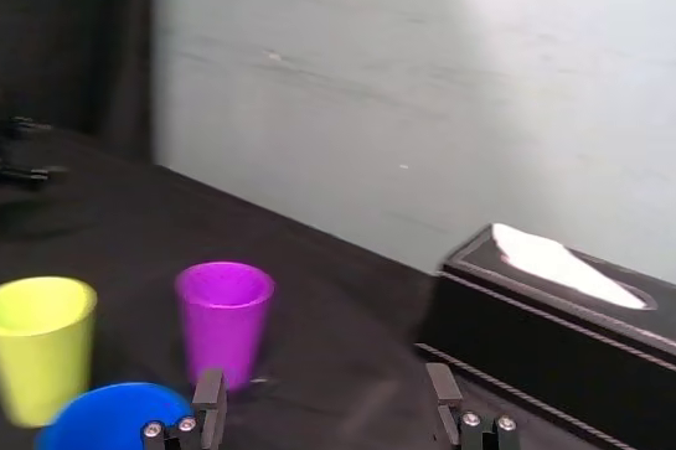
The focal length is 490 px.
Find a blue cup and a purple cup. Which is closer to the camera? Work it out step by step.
Blue cup: pixel (103, 446), depth ≈ 25.2 cm
Purple cup: pixel (223, 320), depth ≈ 33.0 cm
Depths: 25.2 < 33.0
Closer to the camera: blue cup
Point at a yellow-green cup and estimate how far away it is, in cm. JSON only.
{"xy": [31, 342], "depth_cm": 27.7}
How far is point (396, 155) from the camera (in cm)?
84.7
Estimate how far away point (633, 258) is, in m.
0.665
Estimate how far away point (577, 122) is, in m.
0.665
